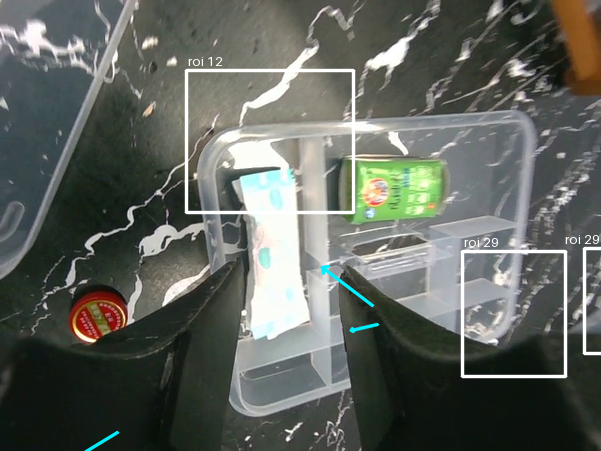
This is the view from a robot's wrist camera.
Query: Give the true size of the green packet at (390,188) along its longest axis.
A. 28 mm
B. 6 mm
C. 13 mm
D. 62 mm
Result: D.
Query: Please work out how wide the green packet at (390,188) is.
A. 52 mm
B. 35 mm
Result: B.
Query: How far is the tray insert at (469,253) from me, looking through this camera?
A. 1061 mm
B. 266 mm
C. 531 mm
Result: B.
